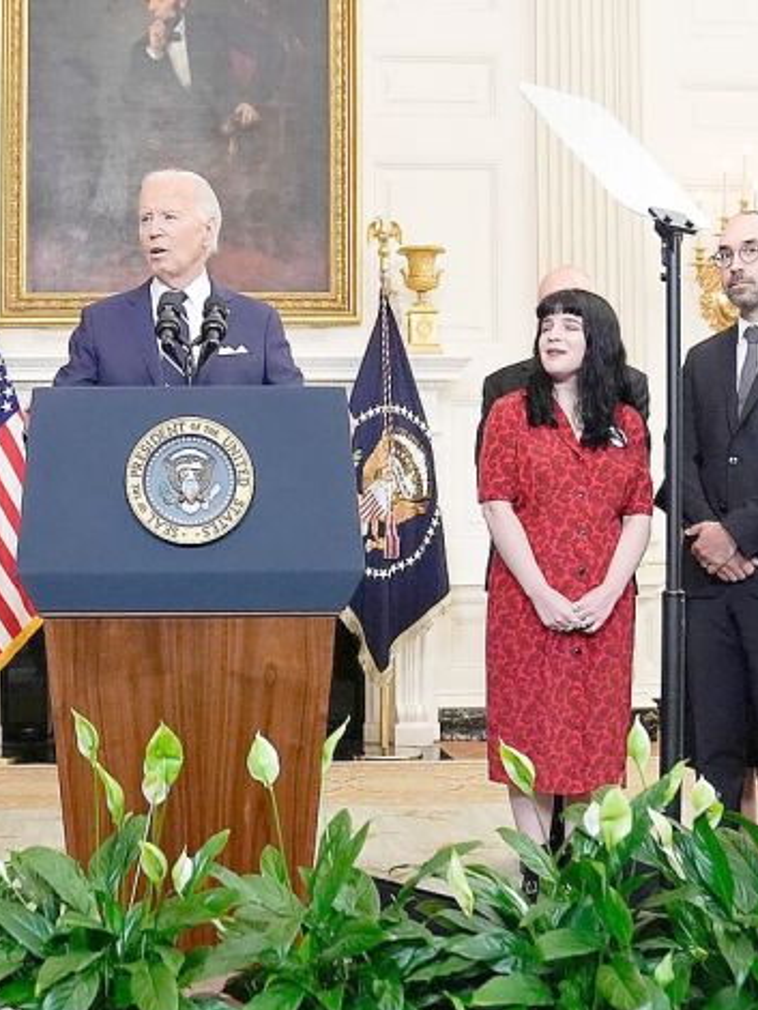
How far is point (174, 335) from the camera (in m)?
2.833
